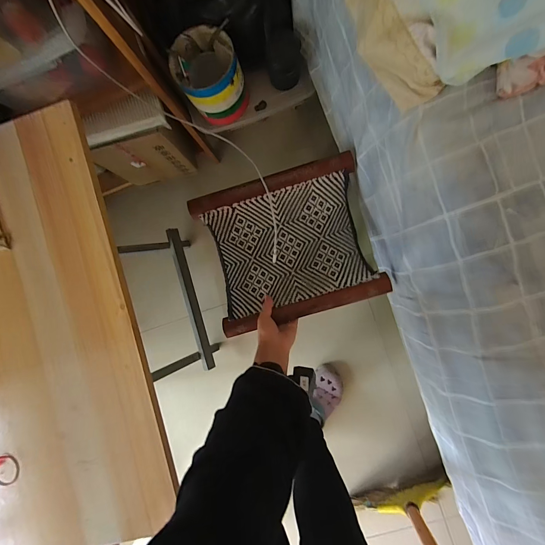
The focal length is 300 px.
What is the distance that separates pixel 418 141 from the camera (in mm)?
433

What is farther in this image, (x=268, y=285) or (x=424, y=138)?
(x=268, y=285)

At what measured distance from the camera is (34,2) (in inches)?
14.54

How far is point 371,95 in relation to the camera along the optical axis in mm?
471

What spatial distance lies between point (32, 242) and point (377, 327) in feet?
2.826

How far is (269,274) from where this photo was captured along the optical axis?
1.997ft

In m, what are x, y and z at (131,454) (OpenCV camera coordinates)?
(-0.198, 0.256, 0.423)

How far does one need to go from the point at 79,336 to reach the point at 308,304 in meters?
0.381

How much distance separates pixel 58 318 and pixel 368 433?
3.087 ft

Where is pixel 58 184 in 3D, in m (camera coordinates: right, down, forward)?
(-0.304, -0.125, 0.426)

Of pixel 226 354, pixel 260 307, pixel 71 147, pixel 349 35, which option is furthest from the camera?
pixel 226 354

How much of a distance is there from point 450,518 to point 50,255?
125.9cm

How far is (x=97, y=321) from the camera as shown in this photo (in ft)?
1.395

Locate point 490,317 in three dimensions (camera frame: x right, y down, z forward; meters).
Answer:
(0.320, 0.067, 0.440)

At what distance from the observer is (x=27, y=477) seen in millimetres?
449

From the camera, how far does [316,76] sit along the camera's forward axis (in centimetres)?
63.6

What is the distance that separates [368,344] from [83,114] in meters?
0.921

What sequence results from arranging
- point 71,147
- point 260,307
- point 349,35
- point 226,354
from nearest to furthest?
point 71,147, point 349,35, point 260,307, point 226,354

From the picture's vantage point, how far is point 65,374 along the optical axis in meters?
0.440

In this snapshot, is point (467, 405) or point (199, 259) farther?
point (199, 259)

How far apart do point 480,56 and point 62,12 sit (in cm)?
52.7

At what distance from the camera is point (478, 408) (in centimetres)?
48.1

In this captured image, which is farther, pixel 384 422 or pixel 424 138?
pixel 384 422
